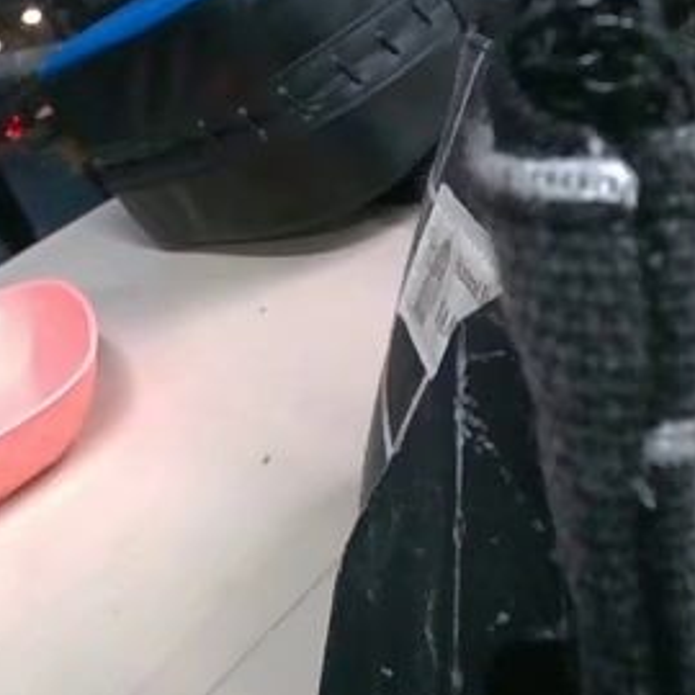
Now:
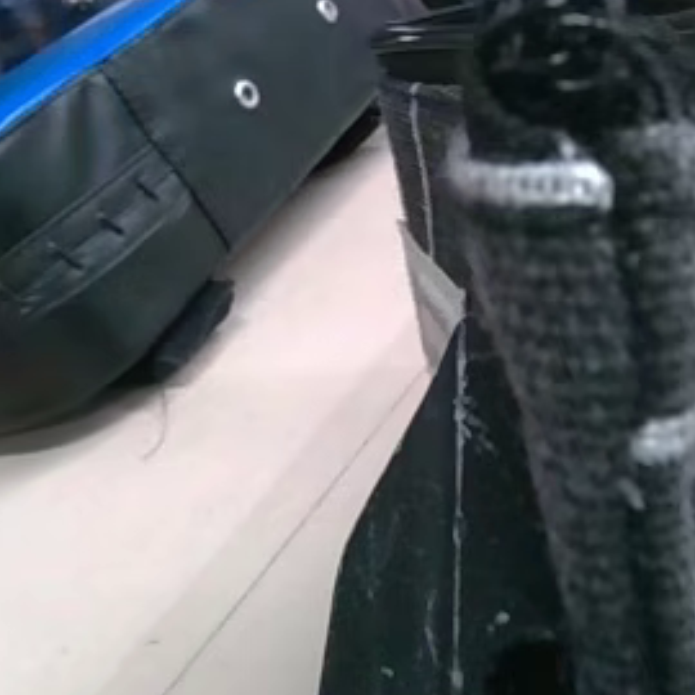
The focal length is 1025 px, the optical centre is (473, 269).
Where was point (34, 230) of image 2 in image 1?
[320, 42]
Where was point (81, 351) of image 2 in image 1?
[352, 162]
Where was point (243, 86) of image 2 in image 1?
out of view
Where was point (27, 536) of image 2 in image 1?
[300, 323]
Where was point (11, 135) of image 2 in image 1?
out of view
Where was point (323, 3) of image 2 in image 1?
out of view
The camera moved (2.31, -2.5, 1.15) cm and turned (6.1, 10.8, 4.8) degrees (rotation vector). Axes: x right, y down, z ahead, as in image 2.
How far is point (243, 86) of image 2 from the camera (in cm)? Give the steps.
Same point in image 1: out of view, so can't triangulate
Depth ≈ 47.9 cm
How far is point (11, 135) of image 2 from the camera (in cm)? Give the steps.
Same point in image 1: out of view, so can't triangulate
Depth ≈ 38.2 cm
